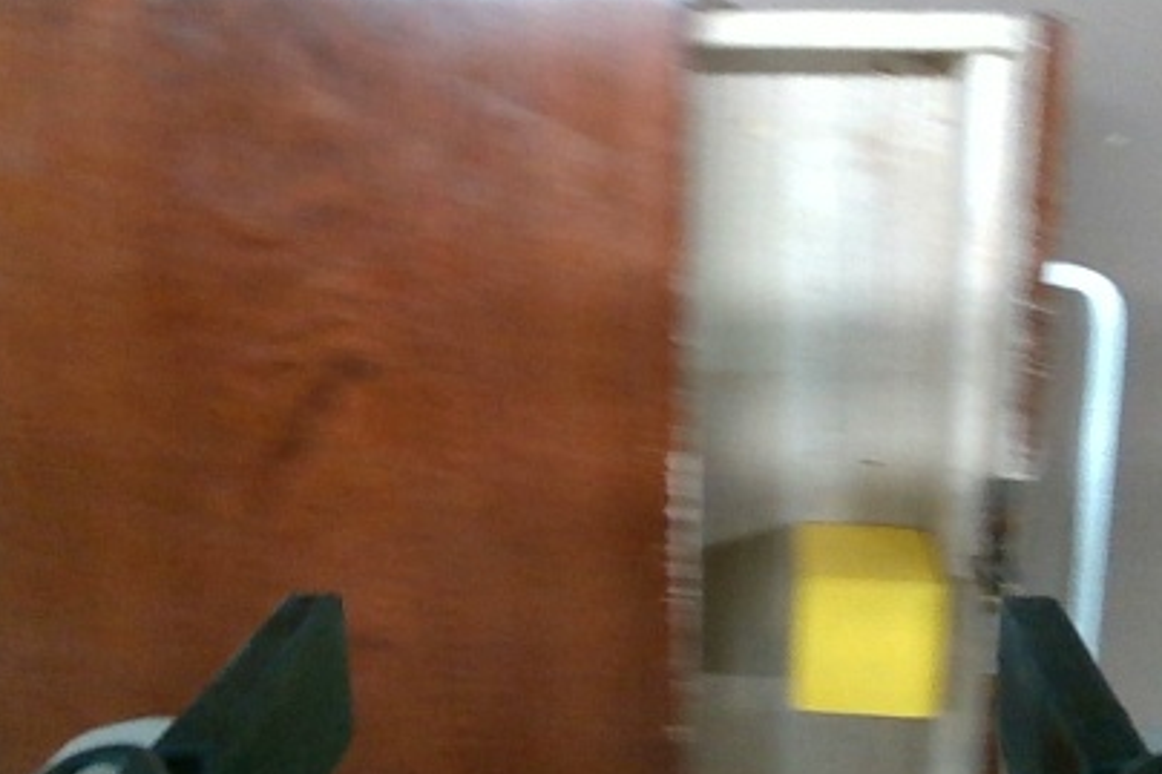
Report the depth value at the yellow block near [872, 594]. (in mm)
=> Approximately 373 mm.
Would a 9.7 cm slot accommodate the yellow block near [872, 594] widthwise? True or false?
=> True.
